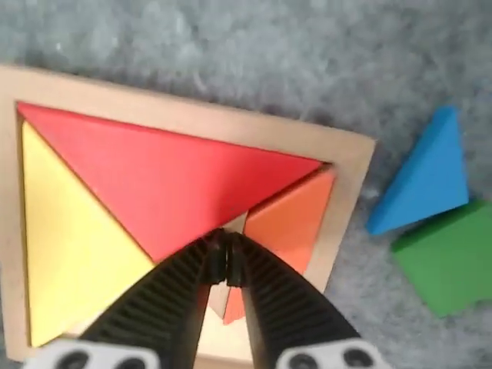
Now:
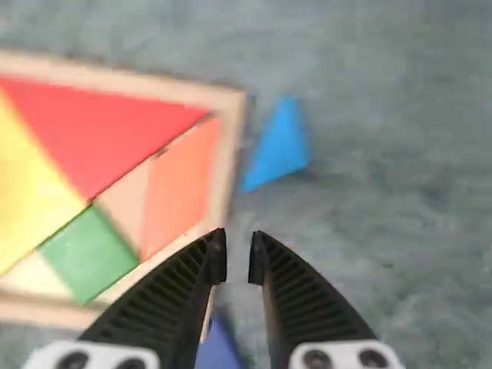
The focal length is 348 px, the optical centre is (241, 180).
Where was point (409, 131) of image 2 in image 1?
out of view
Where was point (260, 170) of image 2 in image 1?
[400, 210]
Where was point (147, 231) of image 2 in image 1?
hidden
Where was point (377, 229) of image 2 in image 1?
out of view
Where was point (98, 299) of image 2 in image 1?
hidden
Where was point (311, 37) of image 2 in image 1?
out of view
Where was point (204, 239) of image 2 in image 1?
on the gripper
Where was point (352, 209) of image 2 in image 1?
out of view
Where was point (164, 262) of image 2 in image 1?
on the gripper
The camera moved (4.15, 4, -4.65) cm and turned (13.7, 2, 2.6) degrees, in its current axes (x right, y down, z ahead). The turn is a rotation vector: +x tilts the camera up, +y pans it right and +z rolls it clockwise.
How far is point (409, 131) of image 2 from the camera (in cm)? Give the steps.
In image 1: out of view, so can't triangulate
Depth ~ 16.5 cm
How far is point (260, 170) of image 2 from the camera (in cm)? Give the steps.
In image 1: (400, 210)
Lens distortion: small
With the camera's turn undone = (400, 210) rotated by (-13.7, -2, -2.6) degrees = (396, 289)
Disparity in x = 396 - 260 = 136 px
Pixels from centre = 396 - 241 = 155 px
Depth = (focal length * move right - pixels from centre * move ahead) / disparity = (348 * 4.15 - 155 * (-4.65)) / 136 = (1444.2 - (-720.75)) / 136 = 2164.95 / 136 = 15.9 cm
